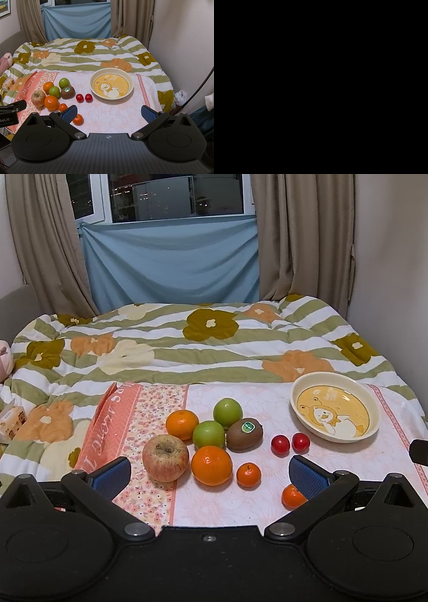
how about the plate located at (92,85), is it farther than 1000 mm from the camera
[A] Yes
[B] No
B
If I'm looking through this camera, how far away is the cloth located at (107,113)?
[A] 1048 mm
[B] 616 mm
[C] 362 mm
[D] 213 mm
C
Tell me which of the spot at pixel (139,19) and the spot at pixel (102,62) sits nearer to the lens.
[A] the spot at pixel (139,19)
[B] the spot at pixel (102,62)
B
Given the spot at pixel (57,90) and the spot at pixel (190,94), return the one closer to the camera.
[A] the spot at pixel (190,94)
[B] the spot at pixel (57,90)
B
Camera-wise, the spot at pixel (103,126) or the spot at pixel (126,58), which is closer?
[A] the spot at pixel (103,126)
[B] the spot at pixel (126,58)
A
